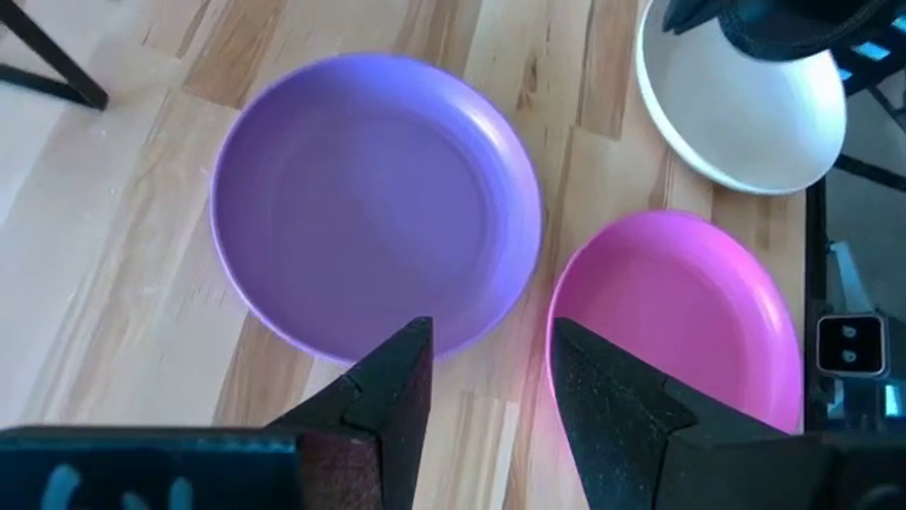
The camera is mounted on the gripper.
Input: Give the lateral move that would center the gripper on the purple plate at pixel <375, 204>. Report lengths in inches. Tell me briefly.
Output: Maybe 2.5 inches to the left.
